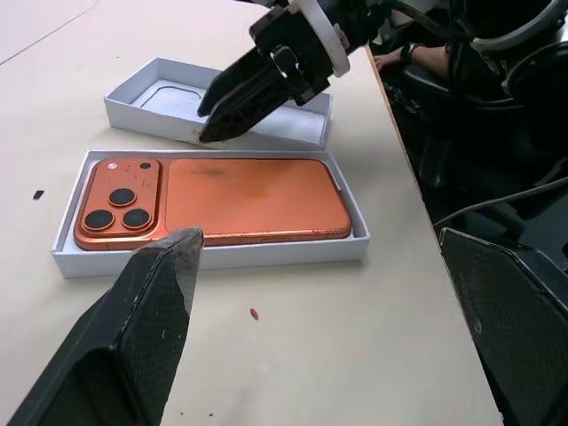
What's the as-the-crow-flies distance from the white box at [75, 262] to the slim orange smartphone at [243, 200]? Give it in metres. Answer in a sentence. I'd say 0.099 m.
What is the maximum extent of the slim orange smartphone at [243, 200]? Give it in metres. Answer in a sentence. It's 0.160 m long.
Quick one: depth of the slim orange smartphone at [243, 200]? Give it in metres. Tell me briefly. Somewhere near 0.222 m.
